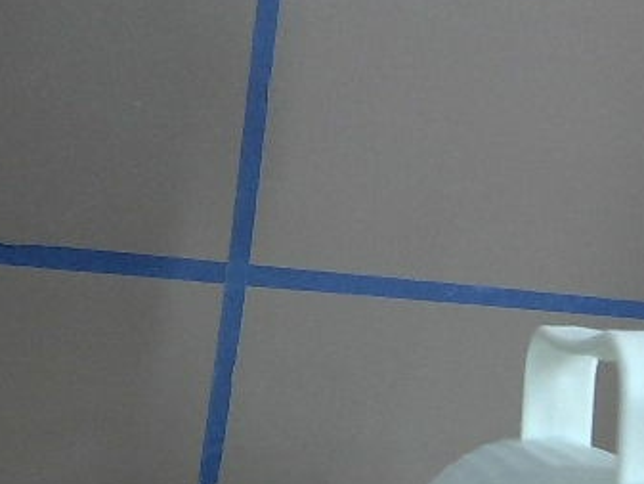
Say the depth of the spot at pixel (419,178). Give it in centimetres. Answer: 42.2 centimetres
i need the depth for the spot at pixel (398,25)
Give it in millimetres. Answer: 407 millimetres
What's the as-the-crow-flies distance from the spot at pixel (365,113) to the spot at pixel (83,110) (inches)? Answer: 4.9 inches
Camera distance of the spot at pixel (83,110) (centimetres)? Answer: 37.1 centimetres
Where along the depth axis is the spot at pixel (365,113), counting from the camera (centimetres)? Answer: 40.9 centimetres
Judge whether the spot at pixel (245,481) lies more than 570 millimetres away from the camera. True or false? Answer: false
